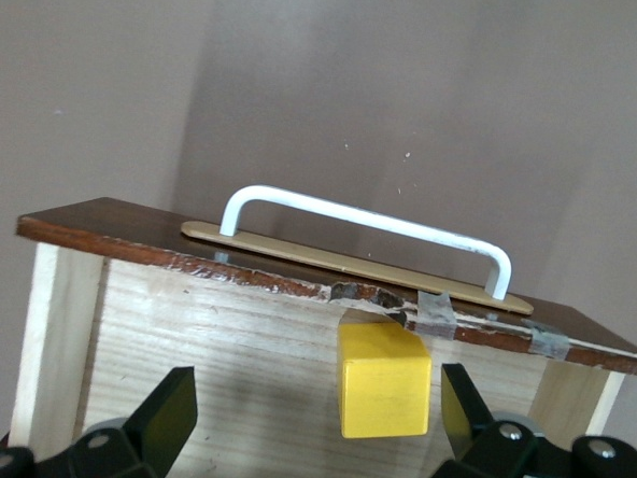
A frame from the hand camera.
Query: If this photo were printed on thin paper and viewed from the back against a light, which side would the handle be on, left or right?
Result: Left.
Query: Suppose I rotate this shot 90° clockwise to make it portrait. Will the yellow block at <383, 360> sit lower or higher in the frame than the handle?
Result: Higher.
